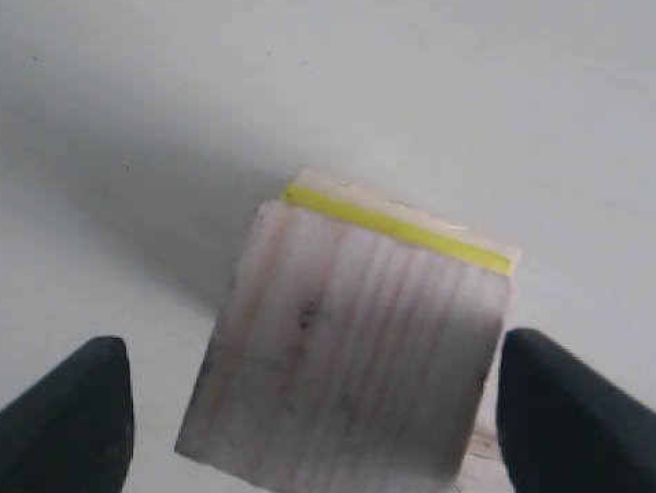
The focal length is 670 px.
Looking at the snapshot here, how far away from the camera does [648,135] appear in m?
0.295

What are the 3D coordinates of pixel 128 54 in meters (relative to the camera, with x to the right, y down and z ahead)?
(-0.100, -0.096, 0.329)

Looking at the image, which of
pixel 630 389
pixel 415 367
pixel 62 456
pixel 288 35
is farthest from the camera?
pixel 288 35

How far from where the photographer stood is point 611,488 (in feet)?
0.276

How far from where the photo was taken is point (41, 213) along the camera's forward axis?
333 mm

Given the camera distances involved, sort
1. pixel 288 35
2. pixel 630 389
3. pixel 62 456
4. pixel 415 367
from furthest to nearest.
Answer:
pixel 288 35
pixel 630 389
pixel 415 367
pixel 62 456

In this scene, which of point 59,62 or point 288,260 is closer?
point 288,260

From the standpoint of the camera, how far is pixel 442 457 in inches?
4.76

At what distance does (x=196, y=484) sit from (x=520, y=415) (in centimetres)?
24.0

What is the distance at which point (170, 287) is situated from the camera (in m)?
0.323

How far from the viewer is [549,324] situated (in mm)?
299

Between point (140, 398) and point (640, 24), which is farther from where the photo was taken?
point (140, 398)

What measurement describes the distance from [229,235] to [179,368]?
66 millimetres

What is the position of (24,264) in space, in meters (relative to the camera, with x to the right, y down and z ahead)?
(-0.150, 0.009, 0.333)

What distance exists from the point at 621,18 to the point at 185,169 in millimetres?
209

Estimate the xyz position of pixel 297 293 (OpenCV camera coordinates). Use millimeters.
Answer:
(-6, 9, 126)

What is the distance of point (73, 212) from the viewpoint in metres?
0.331

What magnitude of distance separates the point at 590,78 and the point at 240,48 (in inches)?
6.33

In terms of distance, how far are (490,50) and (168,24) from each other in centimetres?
15.6

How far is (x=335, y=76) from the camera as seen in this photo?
31.4 centimetres

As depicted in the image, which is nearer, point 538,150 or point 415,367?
point 415,367

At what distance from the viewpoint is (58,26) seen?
1.098 feet

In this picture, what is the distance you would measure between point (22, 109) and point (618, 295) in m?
0.295
